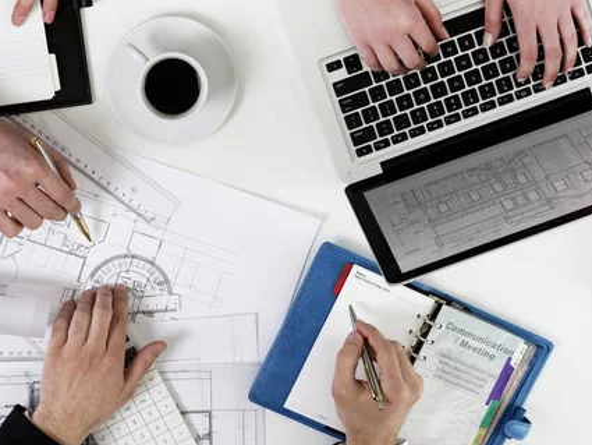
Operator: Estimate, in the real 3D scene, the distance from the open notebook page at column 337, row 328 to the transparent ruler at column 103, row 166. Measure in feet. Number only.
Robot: 1
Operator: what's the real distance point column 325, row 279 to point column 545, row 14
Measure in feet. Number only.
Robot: 1
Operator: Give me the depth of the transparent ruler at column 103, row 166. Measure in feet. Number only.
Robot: 4
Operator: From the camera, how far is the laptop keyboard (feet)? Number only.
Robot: 4
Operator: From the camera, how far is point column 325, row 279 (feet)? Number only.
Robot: 4
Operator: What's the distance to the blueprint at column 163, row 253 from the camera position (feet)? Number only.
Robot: 4
